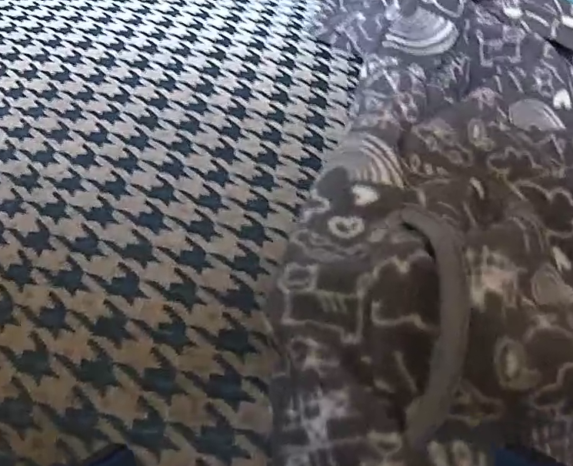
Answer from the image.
> Given the houndstooth sofa seat at (3, 215) and point (45, 370), return the one farther from the camera.
(1) the houndstooth sofa seat at (3, 215) (2) point (45, 370)
(1)
> What distance separates point (15, 42) from the camera?
(1) 0.374 meters (2) 0.225 meters (3) 0.621 meters
(1)
> What's the distance from my viewpoint to point (44, 154)?
(1) 0.278 meters (2) 0.198 meters
(1)
> Depth estimate for point (399, 175), please.
(1) 0.235 meters (2) 0.124 meters
(1)
> nearer the camera? point (38, 379) or point (208, 330)
(1) point (38, 379) (2) point (208, 330)
(1)
